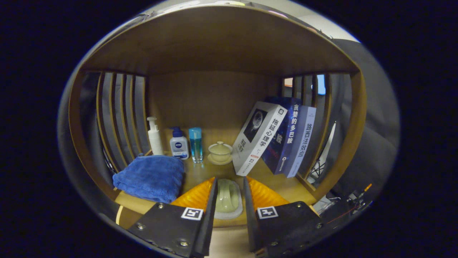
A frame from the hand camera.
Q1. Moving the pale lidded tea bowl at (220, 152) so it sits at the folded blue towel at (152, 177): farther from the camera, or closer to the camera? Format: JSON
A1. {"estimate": "closer"}

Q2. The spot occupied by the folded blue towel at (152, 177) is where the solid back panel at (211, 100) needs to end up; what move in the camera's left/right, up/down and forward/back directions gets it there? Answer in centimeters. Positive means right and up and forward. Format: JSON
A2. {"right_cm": -11.1, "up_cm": -25.4, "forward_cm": -19.5}

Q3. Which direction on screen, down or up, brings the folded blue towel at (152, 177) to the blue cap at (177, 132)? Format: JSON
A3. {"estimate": "up"}

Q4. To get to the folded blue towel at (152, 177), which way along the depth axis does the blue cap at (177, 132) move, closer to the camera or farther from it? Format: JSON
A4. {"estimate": "closer"}

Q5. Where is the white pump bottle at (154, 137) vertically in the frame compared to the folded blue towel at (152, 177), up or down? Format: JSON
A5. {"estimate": "up"}

